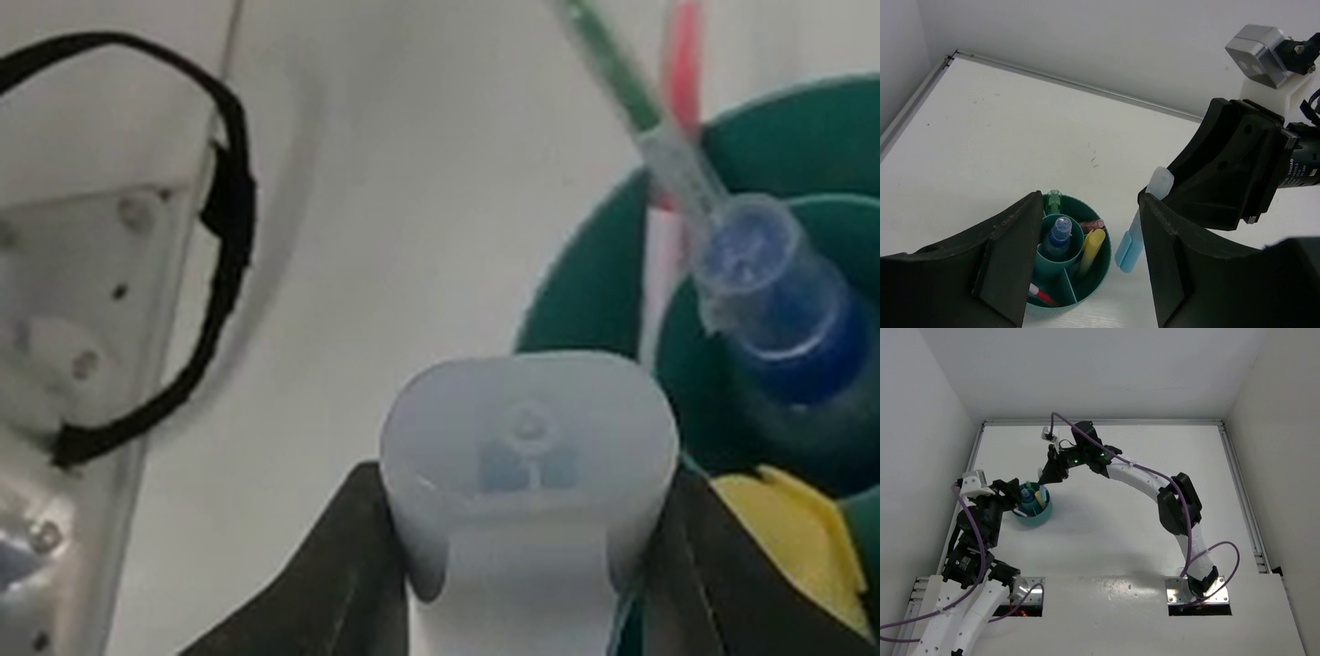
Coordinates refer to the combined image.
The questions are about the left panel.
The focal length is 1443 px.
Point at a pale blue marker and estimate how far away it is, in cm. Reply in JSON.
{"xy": [519, 646], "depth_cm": 13.8}
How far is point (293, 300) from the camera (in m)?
0.47
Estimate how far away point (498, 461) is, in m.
0.12
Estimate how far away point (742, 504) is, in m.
0.23
